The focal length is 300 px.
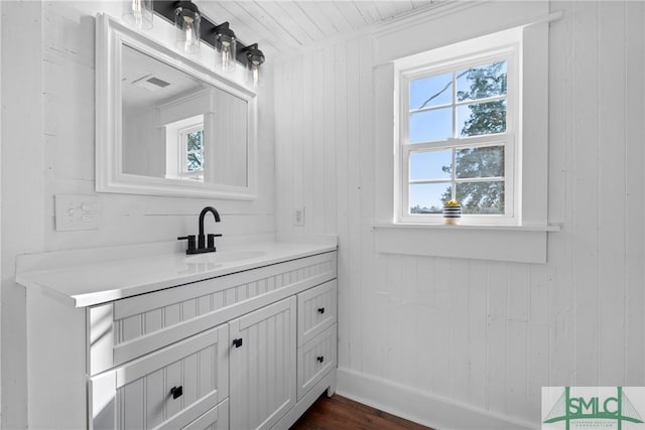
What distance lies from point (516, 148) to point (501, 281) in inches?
26.8

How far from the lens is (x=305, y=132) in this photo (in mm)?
2045

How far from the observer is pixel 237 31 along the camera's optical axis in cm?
184

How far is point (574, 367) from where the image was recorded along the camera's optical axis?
1.37m

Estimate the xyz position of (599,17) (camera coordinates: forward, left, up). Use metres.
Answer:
(1.31, -1.21, 0.86)

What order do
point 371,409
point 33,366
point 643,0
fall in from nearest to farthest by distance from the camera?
point 33,366
point 643,0
point 371,409

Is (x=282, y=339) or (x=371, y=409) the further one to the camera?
(x=371, y=409)

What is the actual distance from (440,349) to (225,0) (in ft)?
7.21

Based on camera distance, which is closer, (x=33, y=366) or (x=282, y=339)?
(x=33, y=366)

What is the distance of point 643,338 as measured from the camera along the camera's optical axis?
4.11 feet

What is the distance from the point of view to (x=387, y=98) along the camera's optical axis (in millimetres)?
1779

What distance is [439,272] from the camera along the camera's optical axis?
1.64m

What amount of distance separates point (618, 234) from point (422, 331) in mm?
992

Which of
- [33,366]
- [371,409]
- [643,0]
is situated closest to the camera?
[33,366]

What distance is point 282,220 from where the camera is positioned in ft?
7.04

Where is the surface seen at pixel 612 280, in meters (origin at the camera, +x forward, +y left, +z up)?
(1.30, -1.25, -0.28)

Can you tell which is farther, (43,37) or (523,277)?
(523,277)

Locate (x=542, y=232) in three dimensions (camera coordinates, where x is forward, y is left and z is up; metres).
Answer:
(1.39, -1.02, -0.08)

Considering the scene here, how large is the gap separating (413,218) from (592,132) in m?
0.89

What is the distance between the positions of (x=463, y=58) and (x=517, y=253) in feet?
3.56

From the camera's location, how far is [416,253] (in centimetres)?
167

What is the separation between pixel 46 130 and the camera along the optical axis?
1.10m

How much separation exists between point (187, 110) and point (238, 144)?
1.23ft
